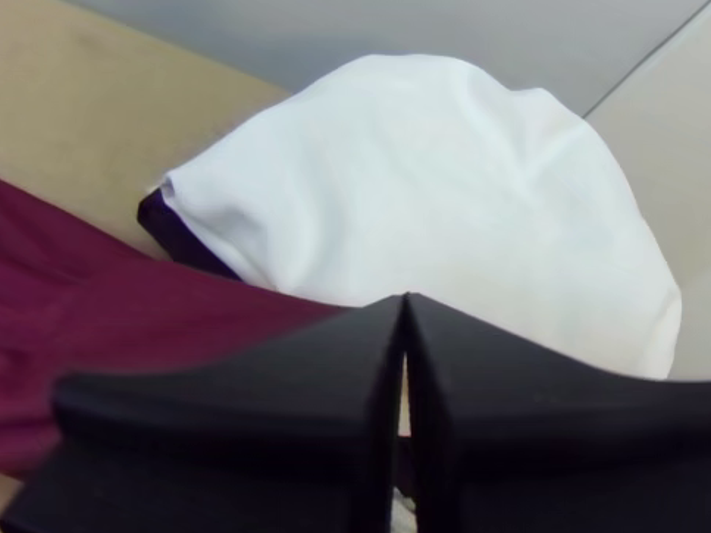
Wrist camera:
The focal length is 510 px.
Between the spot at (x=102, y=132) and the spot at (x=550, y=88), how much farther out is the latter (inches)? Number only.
10.3
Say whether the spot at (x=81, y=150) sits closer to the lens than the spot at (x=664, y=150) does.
yep
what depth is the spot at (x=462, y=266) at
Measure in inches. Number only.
7.8
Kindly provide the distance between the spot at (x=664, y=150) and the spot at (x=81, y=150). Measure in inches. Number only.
32.2
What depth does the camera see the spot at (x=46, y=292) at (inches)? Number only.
9.6
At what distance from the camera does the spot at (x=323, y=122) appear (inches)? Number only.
9.2
